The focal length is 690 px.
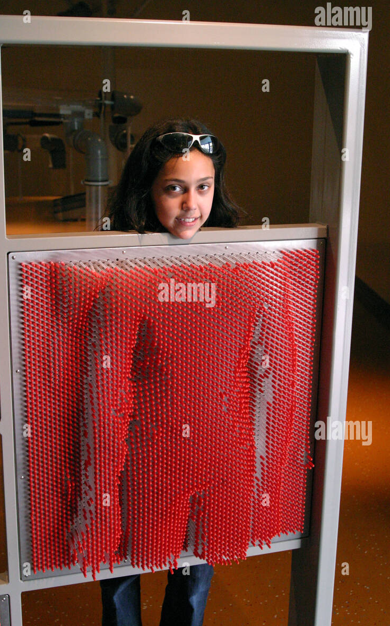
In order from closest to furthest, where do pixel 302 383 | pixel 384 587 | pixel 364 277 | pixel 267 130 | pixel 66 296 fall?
pixel 66 296 < pixel 302 383 < pixel 384 587 < pixel 364 277 < pixel 267 130

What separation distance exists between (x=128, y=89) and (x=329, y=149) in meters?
5.35

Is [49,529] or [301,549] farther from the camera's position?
[301,549]

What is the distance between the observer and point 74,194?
6.00 meters

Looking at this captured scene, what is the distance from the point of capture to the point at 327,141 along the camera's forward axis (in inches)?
54.5

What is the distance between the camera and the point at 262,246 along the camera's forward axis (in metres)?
1.36

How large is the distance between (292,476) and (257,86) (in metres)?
5.73

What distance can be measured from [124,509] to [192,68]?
18.8 feet

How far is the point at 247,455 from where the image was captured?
54.9 inches

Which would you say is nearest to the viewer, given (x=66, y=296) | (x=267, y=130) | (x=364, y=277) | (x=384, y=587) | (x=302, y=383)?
(x=66, y=296)

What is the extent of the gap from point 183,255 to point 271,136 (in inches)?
227

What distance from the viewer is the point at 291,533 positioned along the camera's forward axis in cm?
153

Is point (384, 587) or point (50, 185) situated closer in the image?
point (384, 587)

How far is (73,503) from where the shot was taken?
1.33 metres

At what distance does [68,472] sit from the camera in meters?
1.32

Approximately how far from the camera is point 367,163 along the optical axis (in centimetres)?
529

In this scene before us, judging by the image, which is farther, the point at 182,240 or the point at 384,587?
the point at 384,587

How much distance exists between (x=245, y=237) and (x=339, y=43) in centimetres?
39

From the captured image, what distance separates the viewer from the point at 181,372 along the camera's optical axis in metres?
1.31

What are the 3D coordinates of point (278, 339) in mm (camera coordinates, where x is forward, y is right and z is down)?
(1387, 168, 53)

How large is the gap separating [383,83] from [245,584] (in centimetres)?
374

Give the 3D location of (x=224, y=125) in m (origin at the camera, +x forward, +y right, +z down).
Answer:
(6.73, 0.29, -1.82)

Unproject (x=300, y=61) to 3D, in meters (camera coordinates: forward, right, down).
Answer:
(6.67, 1.01, -2.41)
